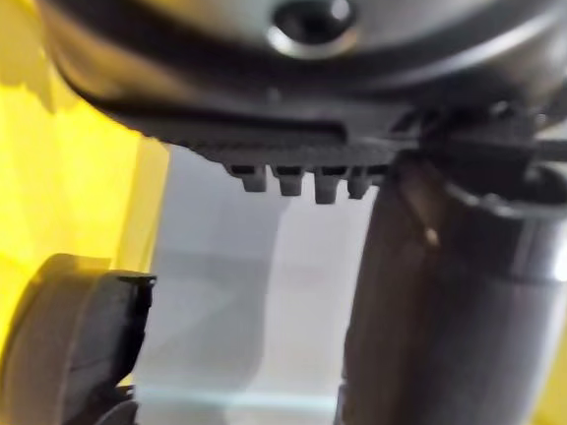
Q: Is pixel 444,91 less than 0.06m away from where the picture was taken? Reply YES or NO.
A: YES.
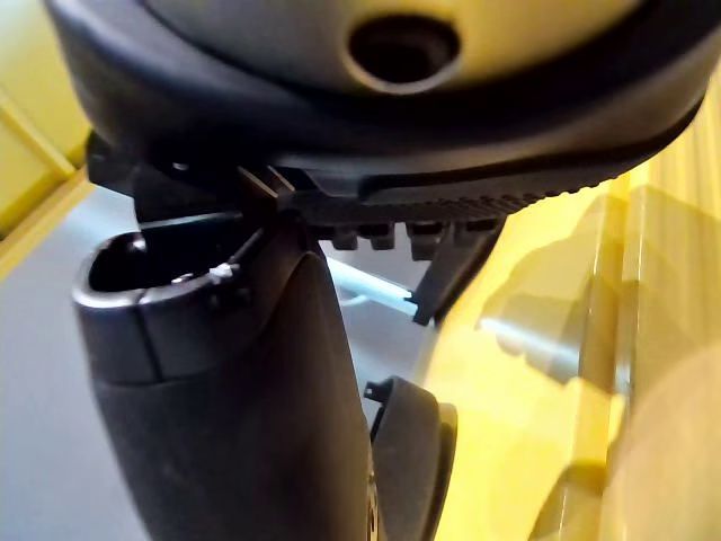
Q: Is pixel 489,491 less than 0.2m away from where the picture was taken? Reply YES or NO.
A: YES.
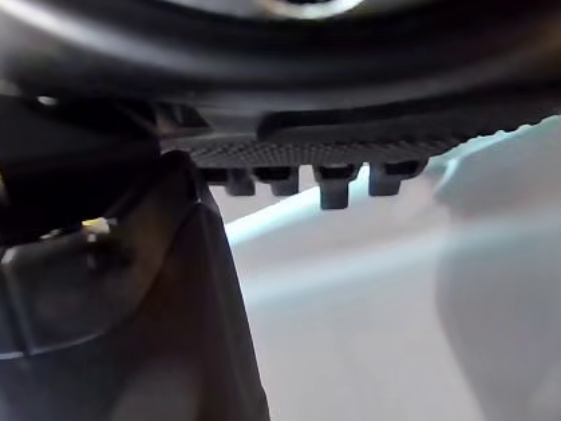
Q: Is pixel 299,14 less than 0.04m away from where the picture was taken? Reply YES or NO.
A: NO.
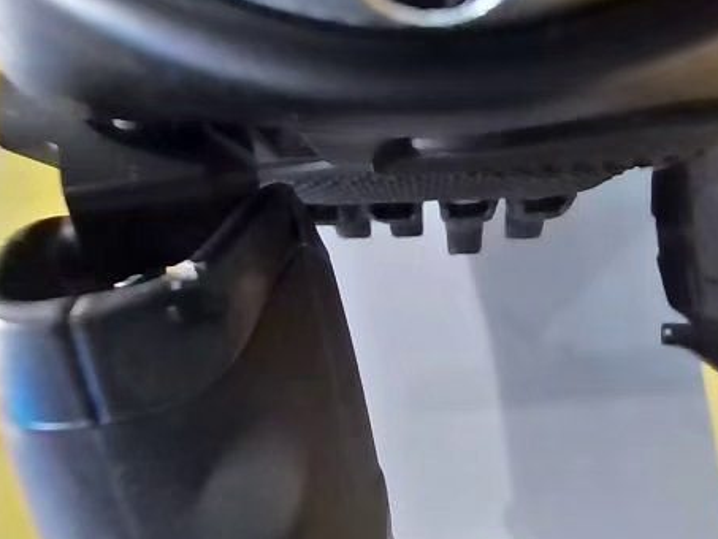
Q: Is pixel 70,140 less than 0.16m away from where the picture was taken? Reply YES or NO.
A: YES.
